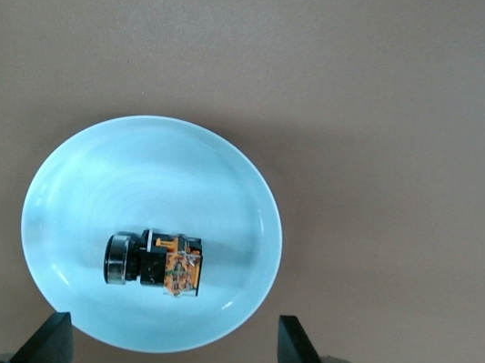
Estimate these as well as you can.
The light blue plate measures 7.2 inches across.
